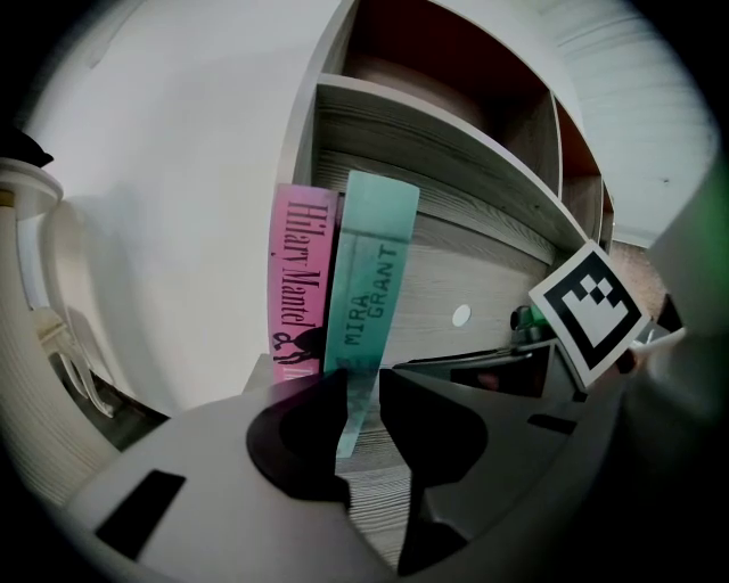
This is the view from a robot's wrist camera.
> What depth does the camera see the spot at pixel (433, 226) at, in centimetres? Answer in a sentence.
In camera coordinates, the spot at pixel (433, 226) has a depth of 25cm.
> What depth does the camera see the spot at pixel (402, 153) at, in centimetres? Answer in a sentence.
In camera coordinates, the spot at pixel (402, 153) has a depth of 16cm.
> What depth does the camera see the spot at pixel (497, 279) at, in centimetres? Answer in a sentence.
In camera coordinates, the spot at pixel (497, 279) has a depth of 32cm.
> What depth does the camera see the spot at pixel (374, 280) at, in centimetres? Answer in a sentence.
In camera coordinates, the spot at pixel (374, 280) has a depth of 9cm.
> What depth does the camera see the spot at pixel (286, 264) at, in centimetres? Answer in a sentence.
In camera coordinates, the spot at pixel (286, 264) has a depth of 8cm.
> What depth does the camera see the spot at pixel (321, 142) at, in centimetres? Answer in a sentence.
In camera coordinates, the spot at pixel (321, 142) has a depth of 16cm.
